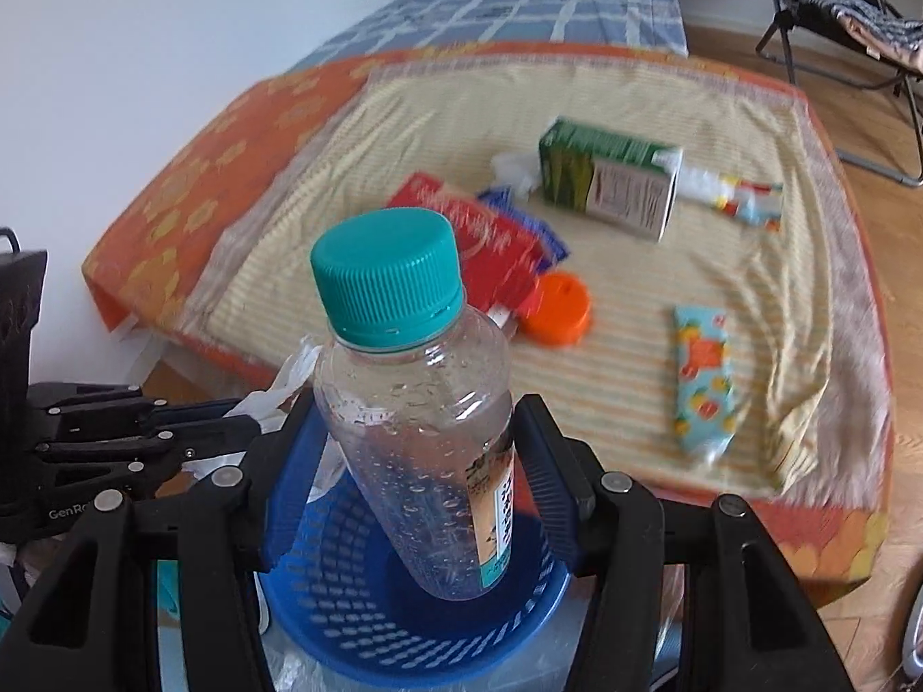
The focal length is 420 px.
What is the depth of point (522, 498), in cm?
21.7
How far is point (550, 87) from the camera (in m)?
0.46
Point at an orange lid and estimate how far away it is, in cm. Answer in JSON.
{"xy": [562, 319], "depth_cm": 24.9}
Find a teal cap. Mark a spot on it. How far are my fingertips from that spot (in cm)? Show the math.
Where the fingertips would meet: pixel (420, 403), depth ≈ 12.9 cm
Teal cap: pixel (387, 279), depth ≈ 7.7 cm
Forward = object depth - fingertip depth = 7.7 - 12.9 = -5.2 cm
Right of the fingertips ≈ -0.6 cm
Down from the fingertips ≈ -3.8 cm
Distance = √(forward² + right² + down²) = √((-5.2)² + (-0.6)² + (-3.8)²) = 6.5 cm
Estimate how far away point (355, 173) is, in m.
0.45
